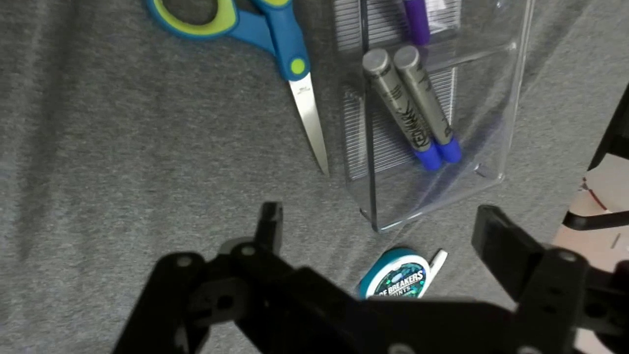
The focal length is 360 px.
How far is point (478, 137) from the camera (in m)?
0.35
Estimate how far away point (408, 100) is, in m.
0.23
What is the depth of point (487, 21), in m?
0.30
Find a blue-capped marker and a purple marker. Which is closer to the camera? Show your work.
Blue-capped marker: at (379, 68), depth ≈ 19.1 cm
Purple marker: at (420, 32), depth ≈ 25.6 cm
Compare the depths: 19.1 < 25.6
Closer: blue-capped marker
